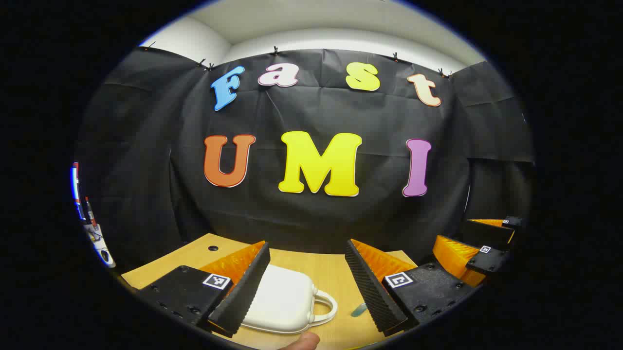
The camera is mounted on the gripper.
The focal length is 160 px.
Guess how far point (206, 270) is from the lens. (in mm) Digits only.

67

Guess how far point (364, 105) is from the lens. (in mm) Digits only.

575

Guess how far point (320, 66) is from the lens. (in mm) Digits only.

583

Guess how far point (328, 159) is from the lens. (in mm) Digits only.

590

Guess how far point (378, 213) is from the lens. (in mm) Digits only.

595

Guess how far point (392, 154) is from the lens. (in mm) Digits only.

563

